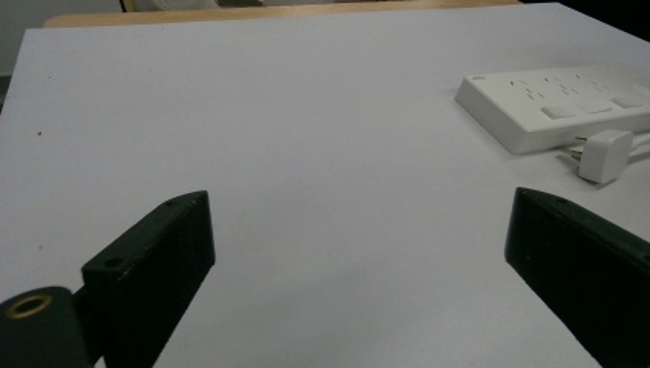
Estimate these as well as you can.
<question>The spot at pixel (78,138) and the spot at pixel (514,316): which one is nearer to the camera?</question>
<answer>The spot at pixel (514,316).</answer>
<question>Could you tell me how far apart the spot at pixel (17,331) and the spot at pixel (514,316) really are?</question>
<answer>7.6 inches.</answer>
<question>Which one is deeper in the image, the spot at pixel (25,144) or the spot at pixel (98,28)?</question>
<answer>The spot at pixel (98,28).</answer>
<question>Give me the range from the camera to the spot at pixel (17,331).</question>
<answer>2.0 inches.</answer>
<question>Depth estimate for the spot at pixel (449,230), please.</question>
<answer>8.2 inches.</answer>
